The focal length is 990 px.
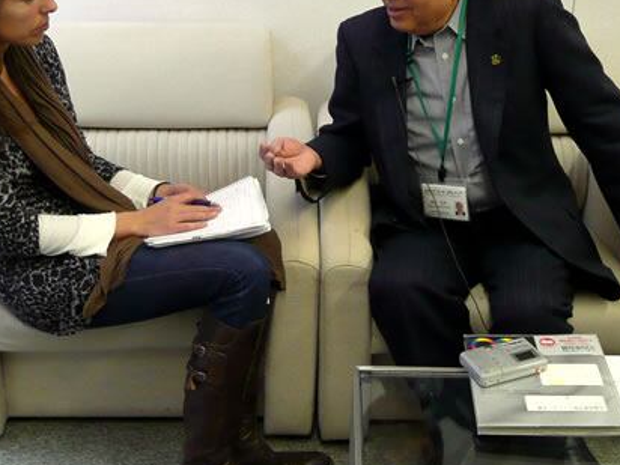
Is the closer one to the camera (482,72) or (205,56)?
(482,72)

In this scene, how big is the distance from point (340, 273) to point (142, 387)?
1.98 ft

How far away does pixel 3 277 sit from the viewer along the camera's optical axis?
218 centimetres

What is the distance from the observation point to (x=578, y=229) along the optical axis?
2381mm

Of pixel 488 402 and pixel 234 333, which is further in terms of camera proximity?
pixel 234 333

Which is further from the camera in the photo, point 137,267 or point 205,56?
point 205,56

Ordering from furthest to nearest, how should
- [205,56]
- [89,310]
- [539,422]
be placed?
[205,56]
[89,310]
[539,422]

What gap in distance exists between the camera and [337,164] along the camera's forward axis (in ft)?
8.05

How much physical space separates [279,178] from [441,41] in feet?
1.91

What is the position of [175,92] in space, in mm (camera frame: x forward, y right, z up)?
(2804, -383, 398)

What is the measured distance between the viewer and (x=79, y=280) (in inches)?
84.7

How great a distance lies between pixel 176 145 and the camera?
2.85 meters

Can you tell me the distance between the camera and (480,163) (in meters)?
2.37

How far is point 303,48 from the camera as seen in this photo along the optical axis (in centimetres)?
304

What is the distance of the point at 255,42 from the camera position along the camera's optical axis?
282cm

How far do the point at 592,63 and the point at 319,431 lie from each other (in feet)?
3.67

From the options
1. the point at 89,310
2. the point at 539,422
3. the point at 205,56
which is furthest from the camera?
the point at 205,56

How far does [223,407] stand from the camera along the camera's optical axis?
7.15 ft

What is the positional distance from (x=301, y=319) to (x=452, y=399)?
544 millimetres

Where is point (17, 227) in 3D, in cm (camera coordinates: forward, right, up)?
(208, -61, 1)

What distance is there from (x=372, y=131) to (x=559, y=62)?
1.56 feet

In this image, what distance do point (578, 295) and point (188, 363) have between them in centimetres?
92

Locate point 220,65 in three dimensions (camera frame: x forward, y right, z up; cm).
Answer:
(281, -26, 48)
